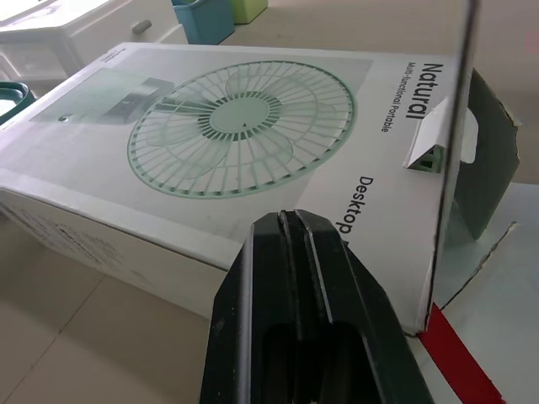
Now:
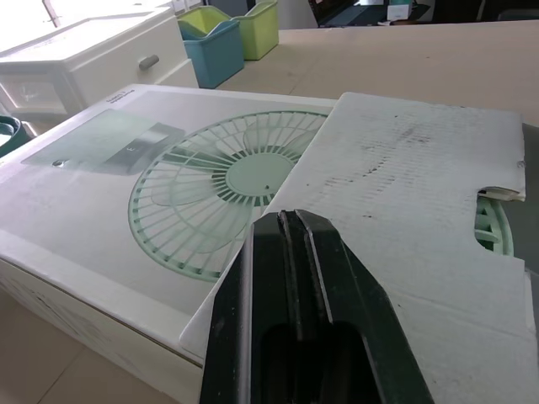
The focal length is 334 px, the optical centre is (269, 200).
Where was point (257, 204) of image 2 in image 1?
[235, 139]
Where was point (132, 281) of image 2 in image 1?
[133, 203]
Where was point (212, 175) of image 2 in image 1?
[198, 119]
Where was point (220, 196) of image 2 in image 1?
[204, 135]
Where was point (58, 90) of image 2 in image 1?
[56, 56]
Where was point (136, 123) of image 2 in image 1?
[130, 80]
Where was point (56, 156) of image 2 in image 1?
[60, 112]
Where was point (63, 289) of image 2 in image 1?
[78, 213]
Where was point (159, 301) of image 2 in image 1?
[155, 215]
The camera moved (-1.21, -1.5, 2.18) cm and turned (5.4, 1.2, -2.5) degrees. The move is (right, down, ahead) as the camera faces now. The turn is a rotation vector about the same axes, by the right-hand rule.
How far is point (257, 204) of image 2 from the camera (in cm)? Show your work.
Match in image 1: (235, 139)
Lens distortion: small
Corrected for the turn = (235, 139) rotated by (-5.4, -1.2, 2.5) degrees = (230, 169)
Parallax in y = 169 − 204 = -35 px
Pixels from centre = 169 − 200 = -31 px
Depth = (focal length × move down − pixels from centre × move ahead) ÷ parallax = (334 × (-1.5) − (-31) × 2.18) ÷ (-35) = (-501 − (-67.58)) ÷ (-35) = -433.42 ÷ (-35) = 12.4 cm
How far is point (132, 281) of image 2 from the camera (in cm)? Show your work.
Match in image 1: (133, 203)
Lens distortion: small
Corrected for the turn = (133, 203) rotated by (-5.4, -1.2, 2.5) degrees = (123, 229)
Parallax in y = 229 − 281 = -52 px
Pixels from centre = 229 − 200 = 29 px
Depth = (focal length × move down − pixels from centre × move ahead) ÷ parallax = (334 × (-1.5) − 29 × 2.18) ÷ (-52) = (-501 − 63.22) ÷ (-52) = -564.22 ÷ (-52) = 10.9 cm
